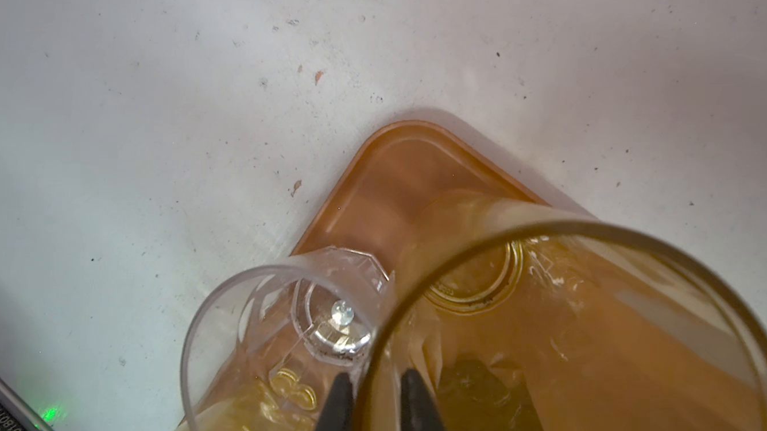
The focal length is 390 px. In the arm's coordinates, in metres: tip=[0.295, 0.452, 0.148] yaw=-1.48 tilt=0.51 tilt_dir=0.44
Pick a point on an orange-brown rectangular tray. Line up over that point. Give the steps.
Orange-brown rectangular tray: pixel (413, 163)
Where the gripper would land: (367, 388)
Gap right in the image ≈ 0.002 m
Gap up in the image ≈ 0.056 m
Image right, in the arm's axes = (cos(yaw), sin(yaw)) = (cos(-1.48), sin(-1.48)) = (0.091, -0.996)
Image up, in the arm's axes = (-sin(yaw), cos(yaw)) = (0.996, 0.091)
Move = gap right × image right + gap up × image up = 0.002 × (0.091, -0.996) + 0.056 × (0.996, 0.091) = (0.056, 0.003) m
New position = tip + move = (0.295, 0.452) + (0.056, 0.003) = (0.351, 0.455) m
Distance to move = √(0.056² + 0.003²) = 0.056 m
Lined up to begin with (within 0.02 m)? 0.056 ≥ 0.02, so no
